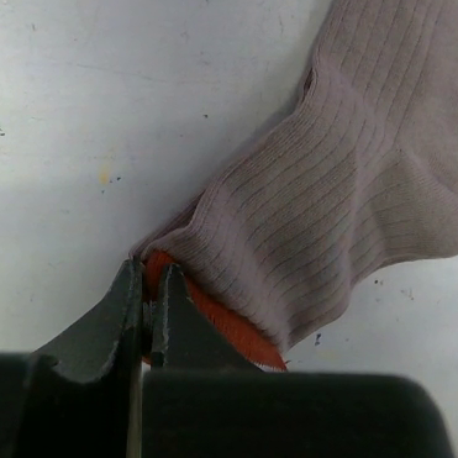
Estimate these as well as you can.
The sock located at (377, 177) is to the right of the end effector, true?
Yes.

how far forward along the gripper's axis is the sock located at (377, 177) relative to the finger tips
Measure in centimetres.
Approximately 3.7 cm.

